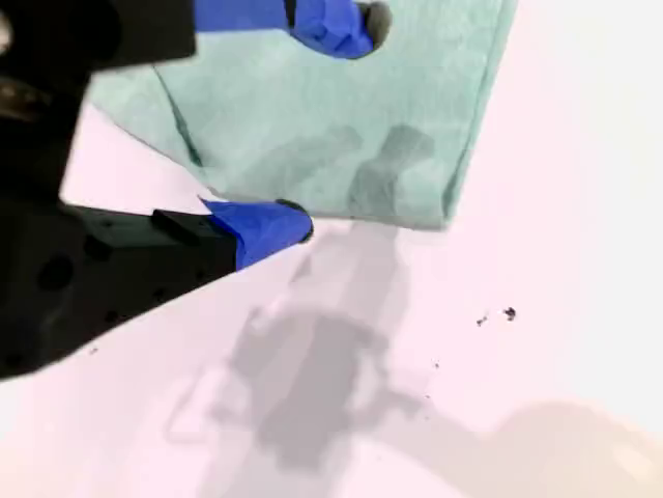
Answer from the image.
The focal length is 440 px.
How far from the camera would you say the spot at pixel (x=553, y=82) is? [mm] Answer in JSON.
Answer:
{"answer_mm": 123}
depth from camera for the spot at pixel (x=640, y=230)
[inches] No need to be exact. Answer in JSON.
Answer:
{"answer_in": 4}
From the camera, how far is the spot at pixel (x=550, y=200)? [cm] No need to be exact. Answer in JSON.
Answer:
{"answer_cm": 11}
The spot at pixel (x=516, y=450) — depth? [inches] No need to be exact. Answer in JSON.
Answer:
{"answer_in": 4}
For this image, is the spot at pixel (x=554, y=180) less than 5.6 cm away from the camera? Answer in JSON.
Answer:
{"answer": false}
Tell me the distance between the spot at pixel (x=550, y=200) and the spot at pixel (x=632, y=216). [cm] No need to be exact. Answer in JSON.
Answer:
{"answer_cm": 2}
